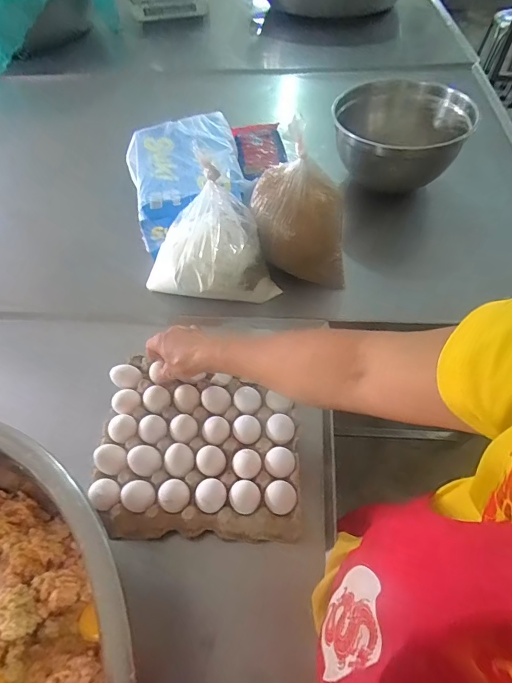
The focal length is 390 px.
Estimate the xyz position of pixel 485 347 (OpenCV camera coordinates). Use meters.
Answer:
(0.155, 0.004, 0.266)

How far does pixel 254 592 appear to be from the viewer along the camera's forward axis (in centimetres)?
73.4

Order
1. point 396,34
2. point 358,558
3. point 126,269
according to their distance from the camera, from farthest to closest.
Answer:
point 396,34 → point 126,269 → point 358,558

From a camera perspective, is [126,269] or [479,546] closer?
[479,546]

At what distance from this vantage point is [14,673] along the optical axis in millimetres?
378

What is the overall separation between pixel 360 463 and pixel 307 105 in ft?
4.047

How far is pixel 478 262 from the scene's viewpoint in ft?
2.874

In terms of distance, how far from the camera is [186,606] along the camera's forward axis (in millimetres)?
692

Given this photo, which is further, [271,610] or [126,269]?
[126,269]

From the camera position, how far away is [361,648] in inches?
11.21

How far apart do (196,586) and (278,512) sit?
32.5 cm

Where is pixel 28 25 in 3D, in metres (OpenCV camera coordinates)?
(-0.756, -1.052, 1.301)

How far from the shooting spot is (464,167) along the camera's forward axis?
3.188 feet

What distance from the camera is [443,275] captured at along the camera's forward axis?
2.877 feet

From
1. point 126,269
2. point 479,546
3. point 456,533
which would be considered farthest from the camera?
point 126,269

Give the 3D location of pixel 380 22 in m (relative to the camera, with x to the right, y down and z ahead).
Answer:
(0.561, -1.439, 1.774)

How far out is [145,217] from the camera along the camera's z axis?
30.81 inches

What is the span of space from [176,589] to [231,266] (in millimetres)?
592

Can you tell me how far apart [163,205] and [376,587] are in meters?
0.749

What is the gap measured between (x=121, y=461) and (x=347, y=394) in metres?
0.350

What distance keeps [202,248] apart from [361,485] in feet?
3.231

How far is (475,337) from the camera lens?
0.277 m

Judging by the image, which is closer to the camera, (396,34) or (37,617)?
(37,617)
